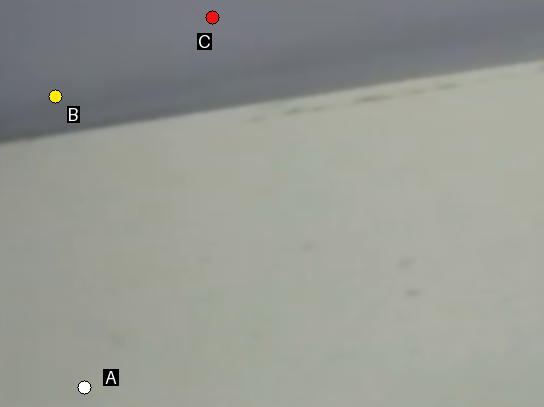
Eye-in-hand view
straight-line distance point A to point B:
33.6 cm
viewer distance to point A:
69.5 cm
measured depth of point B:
90.2 cm
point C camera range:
75.1 cm
